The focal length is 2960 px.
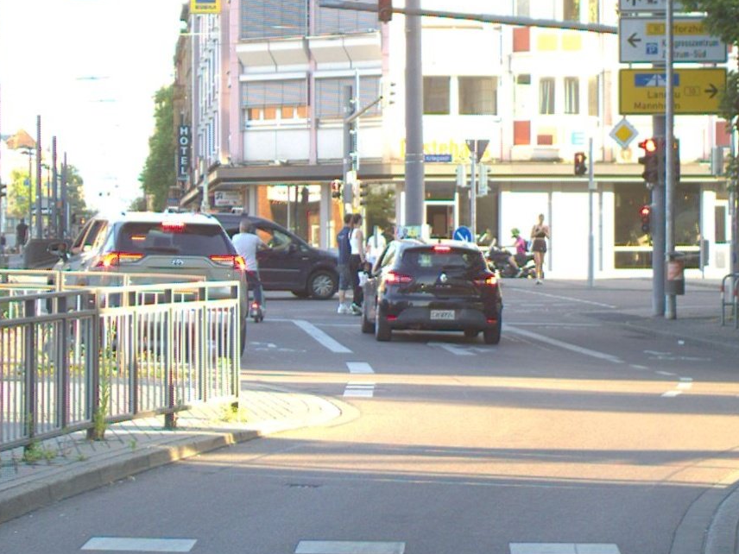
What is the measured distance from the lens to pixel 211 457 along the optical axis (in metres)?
18.4

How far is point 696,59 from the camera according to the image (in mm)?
52942

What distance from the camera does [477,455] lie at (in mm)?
19806

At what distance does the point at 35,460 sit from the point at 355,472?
205 cm

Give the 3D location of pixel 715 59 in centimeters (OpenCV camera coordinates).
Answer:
(618, -387, 5319)

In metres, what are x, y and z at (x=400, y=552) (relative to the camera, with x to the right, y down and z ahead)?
(0.15, 1.30, 14.12)

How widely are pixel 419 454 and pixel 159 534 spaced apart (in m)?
5.22

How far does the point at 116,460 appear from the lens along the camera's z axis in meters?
17.6

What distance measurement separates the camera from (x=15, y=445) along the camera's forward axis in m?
16.4

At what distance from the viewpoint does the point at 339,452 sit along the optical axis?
19.6 meters

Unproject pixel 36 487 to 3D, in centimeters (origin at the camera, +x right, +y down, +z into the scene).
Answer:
(-180, 113, 1594)

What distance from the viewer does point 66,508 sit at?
15.6 metres

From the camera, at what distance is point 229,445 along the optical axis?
18.9 metres

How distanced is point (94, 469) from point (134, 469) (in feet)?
0.81

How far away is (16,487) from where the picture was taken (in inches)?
625
